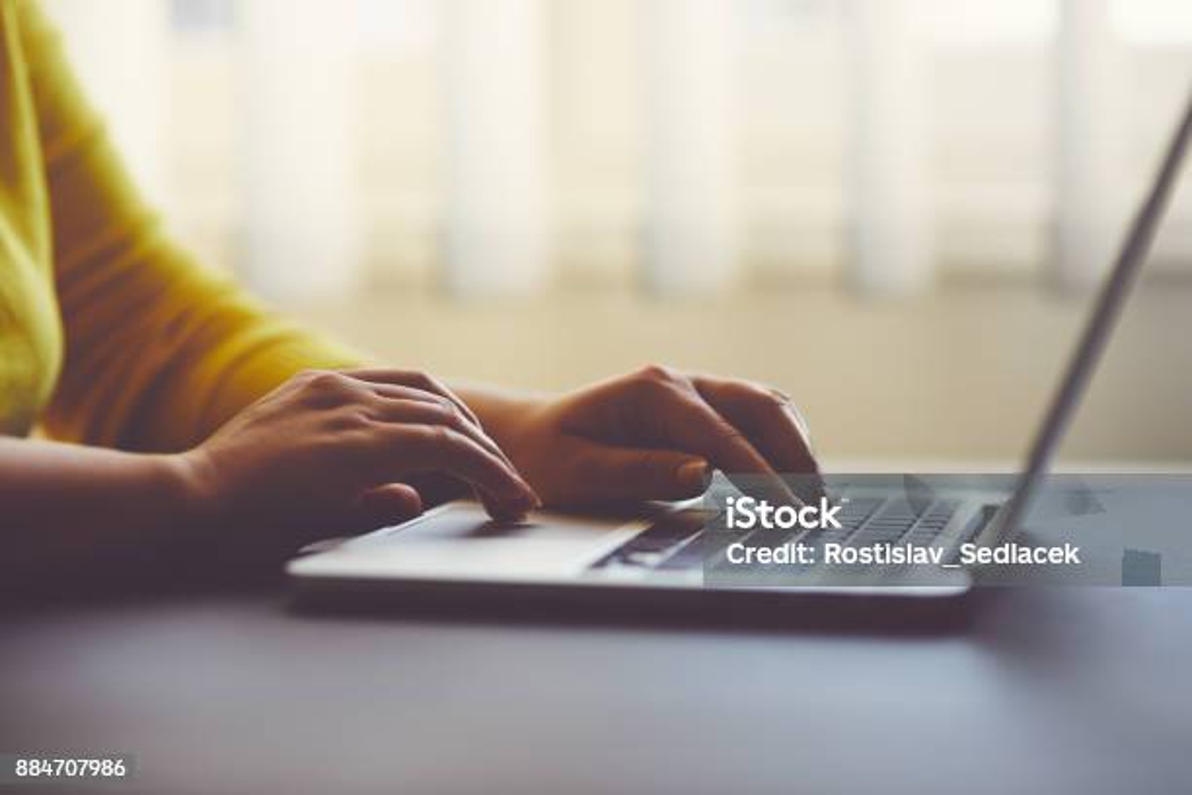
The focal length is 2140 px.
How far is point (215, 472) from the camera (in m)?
0.75
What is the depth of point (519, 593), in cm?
69.1
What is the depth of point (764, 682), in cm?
62.1
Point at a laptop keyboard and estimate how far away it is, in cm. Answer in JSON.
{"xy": [852, 532], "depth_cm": 71.4}
